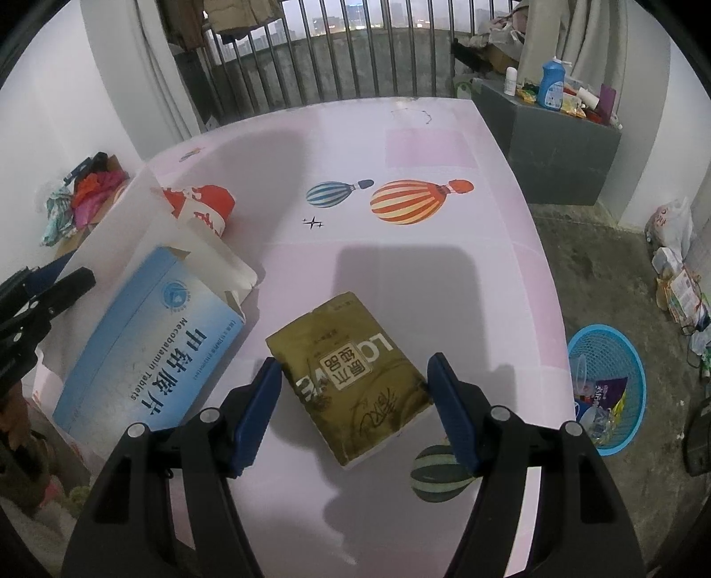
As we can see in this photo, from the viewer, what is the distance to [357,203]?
23.2 centimetres

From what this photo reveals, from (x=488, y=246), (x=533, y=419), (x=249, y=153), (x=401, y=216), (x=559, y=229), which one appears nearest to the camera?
(x=533, y=419)

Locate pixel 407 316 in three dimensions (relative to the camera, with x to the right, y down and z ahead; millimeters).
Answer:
(35, 13, 166)

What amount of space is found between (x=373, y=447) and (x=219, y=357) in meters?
0.108

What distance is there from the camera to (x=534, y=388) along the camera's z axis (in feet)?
0.419

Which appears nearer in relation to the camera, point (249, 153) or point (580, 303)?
point (249, 153)

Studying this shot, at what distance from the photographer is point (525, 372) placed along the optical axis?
0.134 meters

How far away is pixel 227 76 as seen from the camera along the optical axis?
1.676 metres

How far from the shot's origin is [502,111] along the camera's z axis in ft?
2.150

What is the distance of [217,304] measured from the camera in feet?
0.493

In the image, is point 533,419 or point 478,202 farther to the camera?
point 478,202

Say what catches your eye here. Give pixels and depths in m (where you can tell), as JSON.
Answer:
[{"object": "gold tissue pack", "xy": [356, 400], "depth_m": 0.106}, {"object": "blue mesh basket", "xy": [609, 387]}, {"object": "grey cabinet", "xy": [556, 147], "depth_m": 0.651}, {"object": "flattened blue-and-white tablet box", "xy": [151, 343], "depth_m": 0.121}]

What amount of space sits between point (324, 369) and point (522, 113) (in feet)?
3.054

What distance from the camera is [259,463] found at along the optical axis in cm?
12.8

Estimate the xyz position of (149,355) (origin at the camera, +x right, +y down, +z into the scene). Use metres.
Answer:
(-0.112, 0.034, 0.119)

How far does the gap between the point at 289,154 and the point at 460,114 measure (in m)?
0.268

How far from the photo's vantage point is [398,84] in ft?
5.607

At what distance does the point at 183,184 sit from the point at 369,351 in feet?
1.248
